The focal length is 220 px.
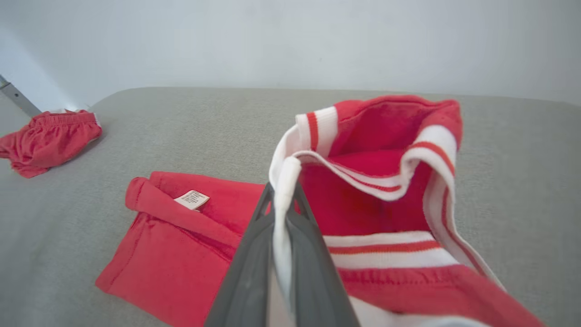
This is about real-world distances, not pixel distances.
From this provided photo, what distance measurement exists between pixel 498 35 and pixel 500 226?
1.330ft

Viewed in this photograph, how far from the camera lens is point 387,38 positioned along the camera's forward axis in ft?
1.484

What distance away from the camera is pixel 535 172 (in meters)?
0.237

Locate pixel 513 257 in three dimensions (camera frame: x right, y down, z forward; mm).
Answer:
(195, 69, 188)

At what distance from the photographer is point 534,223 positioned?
0.203m

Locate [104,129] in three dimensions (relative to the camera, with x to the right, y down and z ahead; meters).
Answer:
(-0.371, -0.099, 0.432)

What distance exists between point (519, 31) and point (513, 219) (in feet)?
1.312

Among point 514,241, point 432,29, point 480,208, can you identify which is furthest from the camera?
point 432,29

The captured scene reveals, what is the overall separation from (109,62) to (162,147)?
2.070 feet

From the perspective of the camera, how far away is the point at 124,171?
1.089ft

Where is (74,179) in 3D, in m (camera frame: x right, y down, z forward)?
(-0.351, 0.000, 0.348)

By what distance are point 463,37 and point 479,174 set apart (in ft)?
1.102

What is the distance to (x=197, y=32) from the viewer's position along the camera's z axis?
0.558m

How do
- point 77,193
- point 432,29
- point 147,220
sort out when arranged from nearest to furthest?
point 147,220, point 77,193, point 432,29

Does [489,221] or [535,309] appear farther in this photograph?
[489,221]

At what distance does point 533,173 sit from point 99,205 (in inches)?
21.27

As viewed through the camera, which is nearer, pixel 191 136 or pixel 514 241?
pixel 514 241

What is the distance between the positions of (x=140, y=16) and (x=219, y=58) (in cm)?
23.1

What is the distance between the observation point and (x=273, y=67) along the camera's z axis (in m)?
0.569

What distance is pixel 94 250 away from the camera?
26.3cm

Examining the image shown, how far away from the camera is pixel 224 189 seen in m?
0.271

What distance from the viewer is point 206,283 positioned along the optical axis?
8.14 inches

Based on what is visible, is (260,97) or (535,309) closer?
(535,309)
